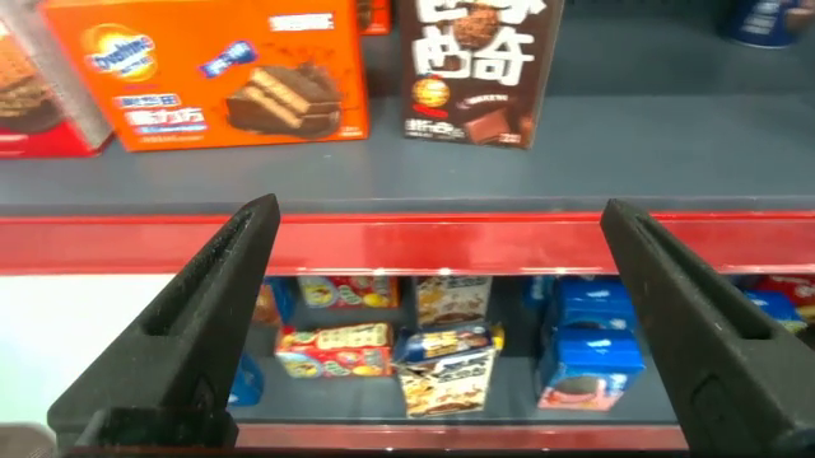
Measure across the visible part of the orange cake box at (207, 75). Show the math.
Physical span: about 17.4 cm
Opposite edges: (82, 75), (363, 75)
Span in pixels = 363 - 82 = 281 px
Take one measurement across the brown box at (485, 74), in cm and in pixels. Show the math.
Physical span: about 8.7 cm
Opposite edges: (405, 74), (546, 74)
Span in pixels = 546 - 405 = 141 px
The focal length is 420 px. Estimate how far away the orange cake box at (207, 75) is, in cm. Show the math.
Depth = focal length * physical span / span in pixels = 420 * 17.4 / 281 = 26.0 cm
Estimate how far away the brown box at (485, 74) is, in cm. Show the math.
Depth = focal length * physical span / span in pixels = 420 * 8.7 / 141 = 25.9 cm
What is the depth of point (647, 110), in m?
0.330
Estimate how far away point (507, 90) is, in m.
0.264
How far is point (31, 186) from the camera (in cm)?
28.3
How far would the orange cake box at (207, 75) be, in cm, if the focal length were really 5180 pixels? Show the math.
Depth = focal length * physical span / span in pixels = 5180 * 17.4 / 281 = 320.8 cm
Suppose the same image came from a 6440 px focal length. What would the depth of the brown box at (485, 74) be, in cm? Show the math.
Depth = focal length * physical span / span in pixels = 6440 * 8.7 / 141 = 397.4 cm
